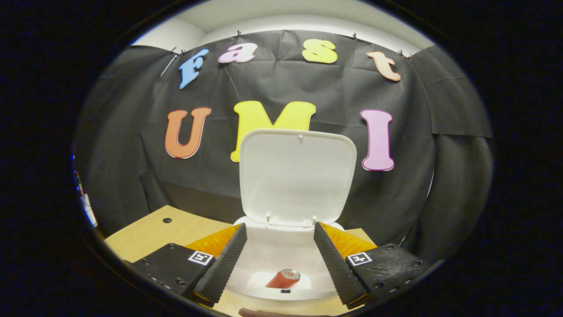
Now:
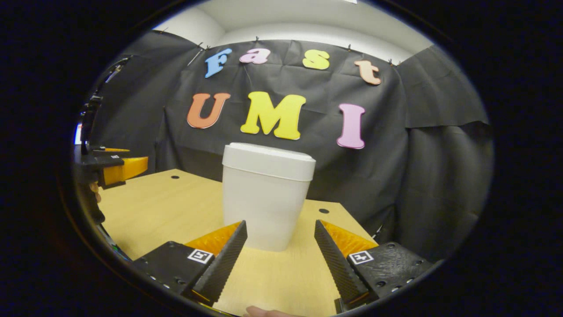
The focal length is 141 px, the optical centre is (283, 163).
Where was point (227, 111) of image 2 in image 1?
[210, 133]
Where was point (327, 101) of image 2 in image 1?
[344, 108]
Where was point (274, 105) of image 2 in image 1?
[272, 120]
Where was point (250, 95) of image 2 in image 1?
[236, 107]
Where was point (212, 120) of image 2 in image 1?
[193, 147]
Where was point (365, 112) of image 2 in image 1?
[392, 120]
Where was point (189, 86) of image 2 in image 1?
[163, 103]
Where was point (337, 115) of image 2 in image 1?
[359, 127]
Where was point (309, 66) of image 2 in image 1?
[312, 60]
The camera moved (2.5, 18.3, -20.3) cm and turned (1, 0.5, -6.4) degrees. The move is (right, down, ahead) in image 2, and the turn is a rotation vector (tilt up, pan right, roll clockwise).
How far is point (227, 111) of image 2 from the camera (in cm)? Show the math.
Same point in image 1: (210, 133)
Lens distortion: too large to triangulate
Estimated depth ≈ 77.7 cm
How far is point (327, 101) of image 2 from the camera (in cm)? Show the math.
Same point in image 1: (344, 108)
Lens distortion: too large to triangulate
Estimated depth ≈ 73.5 cm
